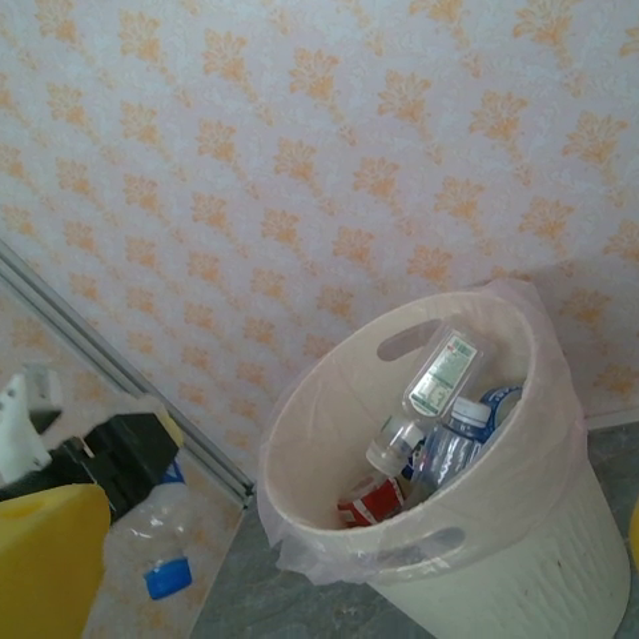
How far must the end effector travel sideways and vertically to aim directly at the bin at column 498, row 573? 0.093 meters to the right, then 0.261 meters down.
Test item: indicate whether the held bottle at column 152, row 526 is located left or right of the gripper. Left.
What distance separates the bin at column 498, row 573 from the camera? 0.376 meters.
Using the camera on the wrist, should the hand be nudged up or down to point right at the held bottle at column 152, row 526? Down.
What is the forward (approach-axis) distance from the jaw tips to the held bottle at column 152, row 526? 0.193 meters.
